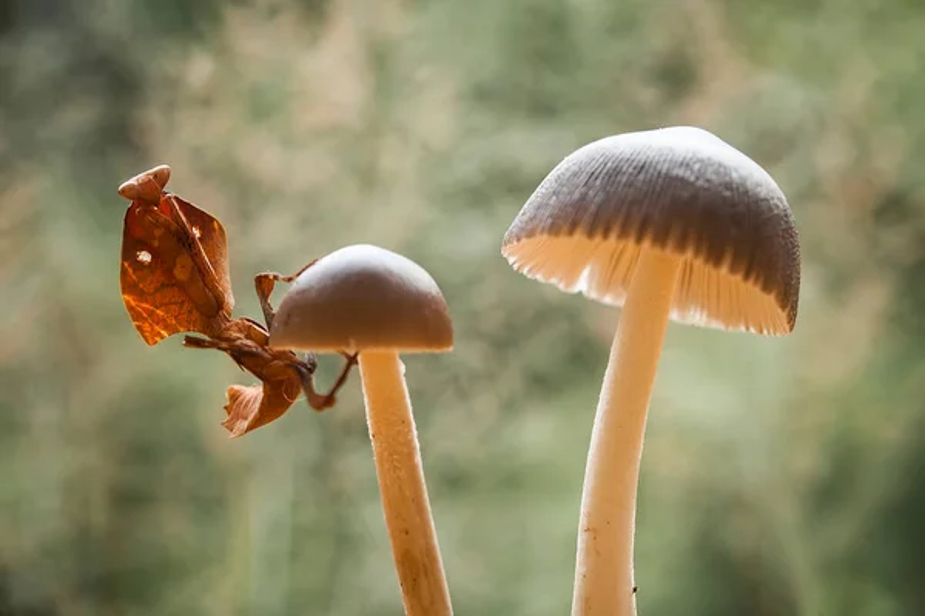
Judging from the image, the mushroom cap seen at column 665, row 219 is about 1.1 inches long.
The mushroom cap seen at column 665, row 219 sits 5.2 inches from the camera.
